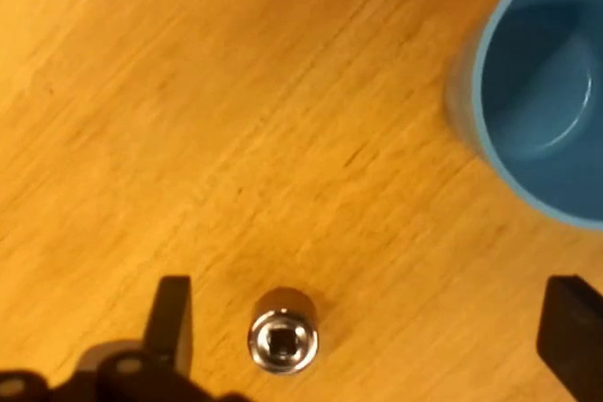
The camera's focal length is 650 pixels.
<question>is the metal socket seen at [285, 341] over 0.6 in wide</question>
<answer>yes</answer>
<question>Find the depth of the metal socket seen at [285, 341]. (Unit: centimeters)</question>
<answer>24.5</answer>
